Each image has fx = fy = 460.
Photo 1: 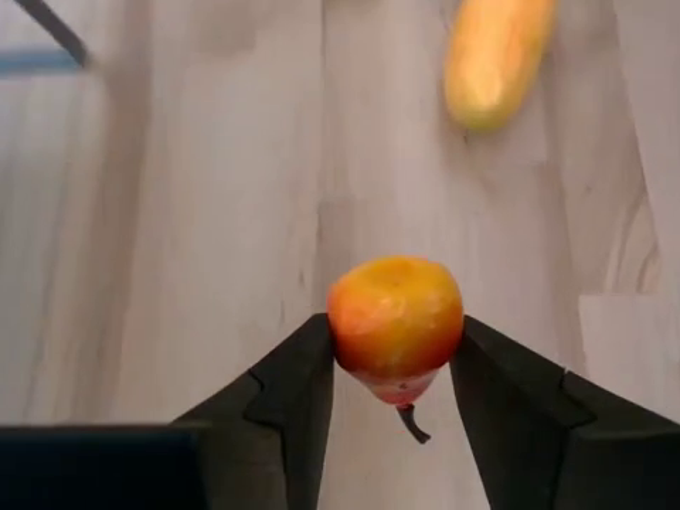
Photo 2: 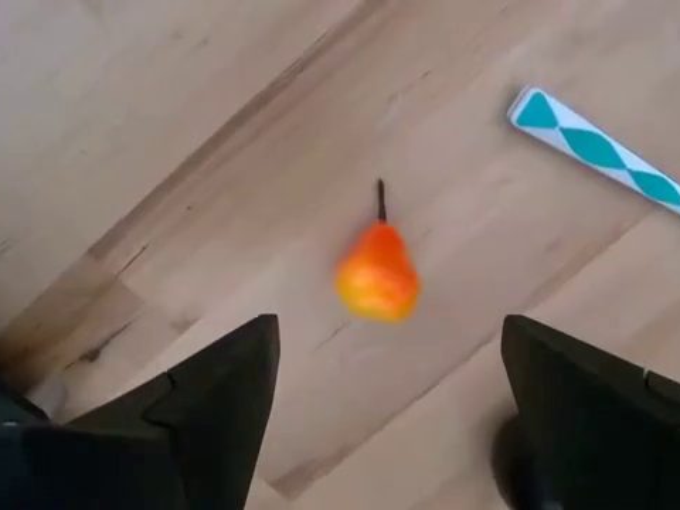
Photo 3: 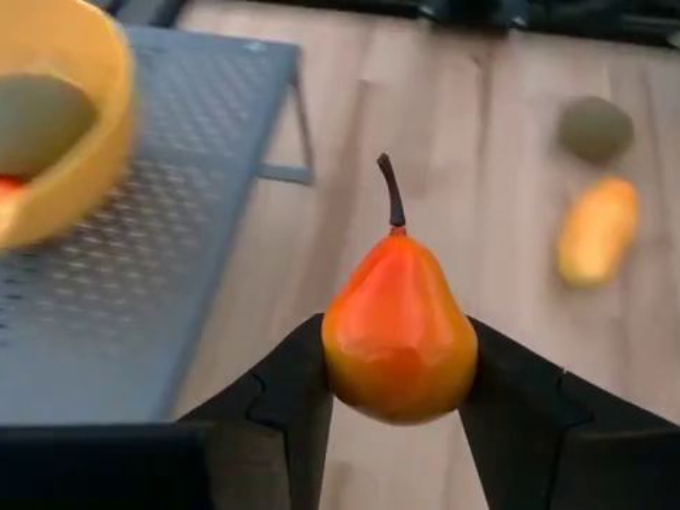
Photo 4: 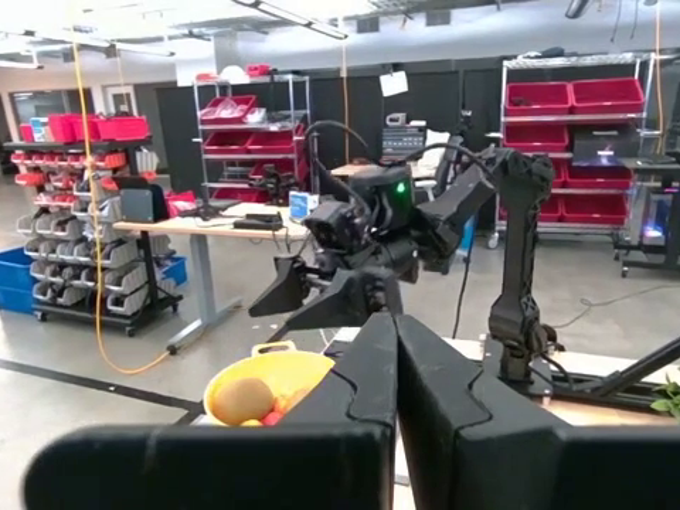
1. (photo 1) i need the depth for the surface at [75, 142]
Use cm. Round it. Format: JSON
{"answer_cm": 29}
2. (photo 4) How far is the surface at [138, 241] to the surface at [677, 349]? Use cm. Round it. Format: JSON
{"answer_cm": 294}
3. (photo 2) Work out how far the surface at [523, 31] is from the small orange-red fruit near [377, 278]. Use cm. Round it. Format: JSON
{"answer_cm": 10}
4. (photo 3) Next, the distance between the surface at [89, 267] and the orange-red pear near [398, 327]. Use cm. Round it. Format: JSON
{"answer_cm": 22}
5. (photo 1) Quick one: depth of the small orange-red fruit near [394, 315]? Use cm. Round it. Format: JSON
{"answer_cm": 9}
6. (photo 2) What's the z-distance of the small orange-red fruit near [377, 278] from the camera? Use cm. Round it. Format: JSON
{"answer_cm": 15}
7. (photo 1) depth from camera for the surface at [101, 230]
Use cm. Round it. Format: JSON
{"answer_cm": 28}
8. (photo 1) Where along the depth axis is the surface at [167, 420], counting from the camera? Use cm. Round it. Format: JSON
{"answer_cm": 24}
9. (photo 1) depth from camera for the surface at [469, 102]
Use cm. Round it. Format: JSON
{"answer_cm": 23}
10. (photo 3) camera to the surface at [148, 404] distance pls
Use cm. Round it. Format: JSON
{"answer_cm": 21}
